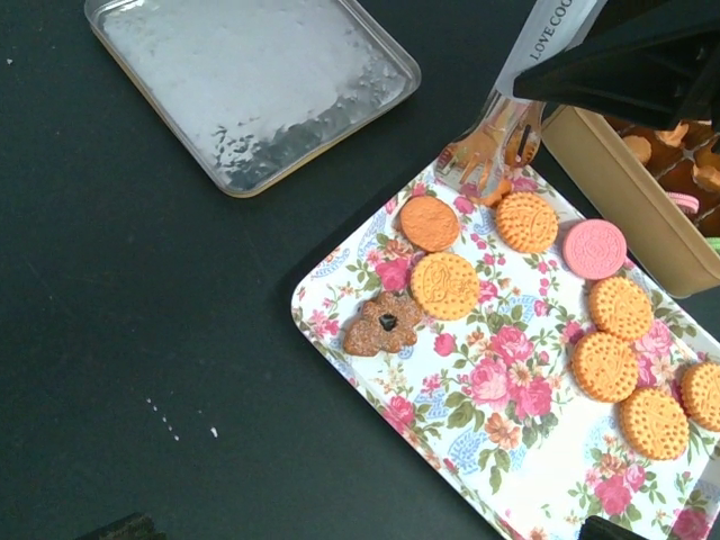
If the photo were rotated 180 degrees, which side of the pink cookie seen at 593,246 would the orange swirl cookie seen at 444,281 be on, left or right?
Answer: right
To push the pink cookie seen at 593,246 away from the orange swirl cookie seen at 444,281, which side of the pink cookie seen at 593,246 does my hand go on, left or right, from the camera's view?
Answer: left
